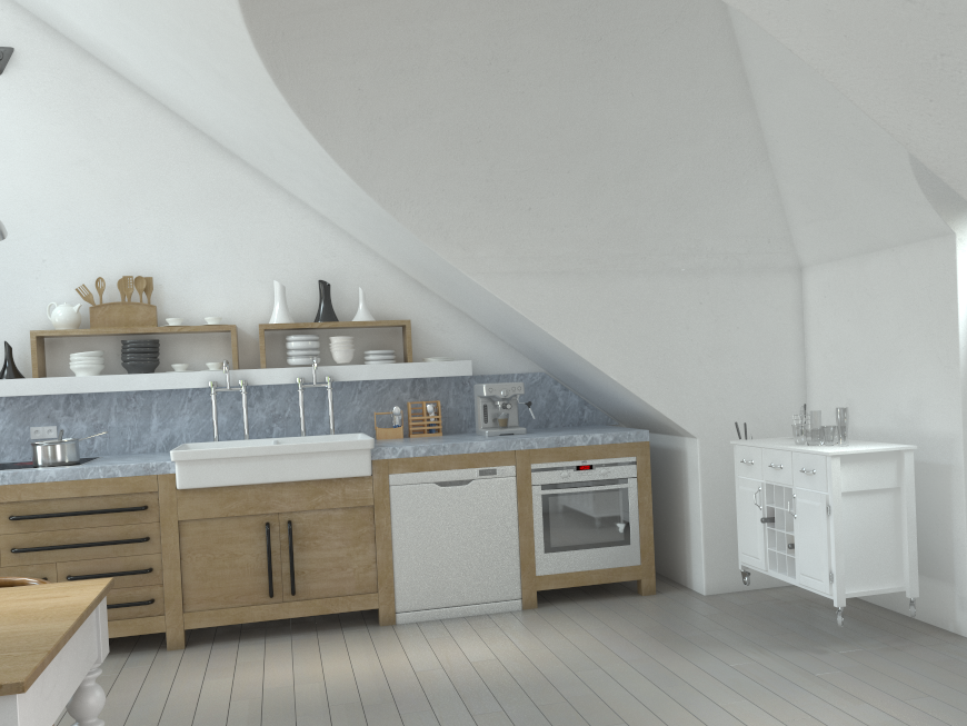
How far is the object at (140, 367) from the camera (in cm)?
572.4
